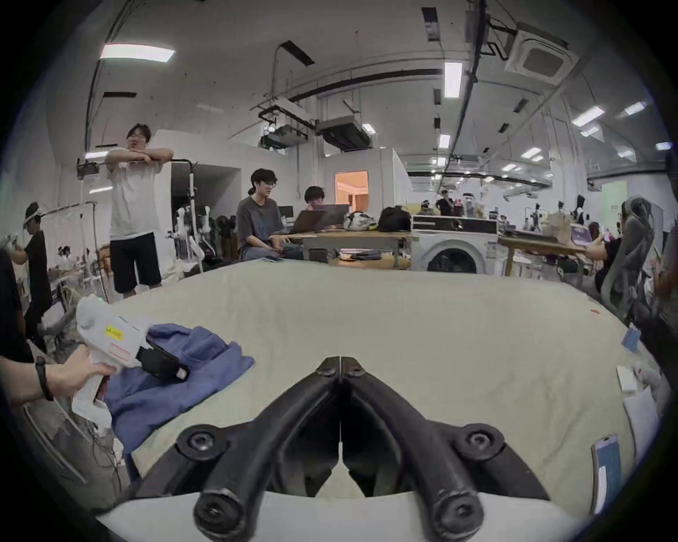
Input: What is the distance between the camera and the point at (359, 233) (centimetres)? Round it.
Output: approximately 132 cm
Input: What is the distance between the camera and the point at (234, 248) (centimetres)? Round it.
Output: approximately 435 cm
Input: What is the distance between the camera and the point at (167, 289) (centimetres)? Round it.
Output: approximately 73 cm
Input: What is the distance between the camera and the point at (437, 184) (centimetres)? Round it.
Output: approximately 709 cm
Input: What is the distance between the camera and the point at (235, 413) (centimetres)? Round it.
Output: approximately 22 cm
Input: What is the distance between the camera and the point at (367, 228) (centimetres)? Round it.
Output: approximately 141 cm
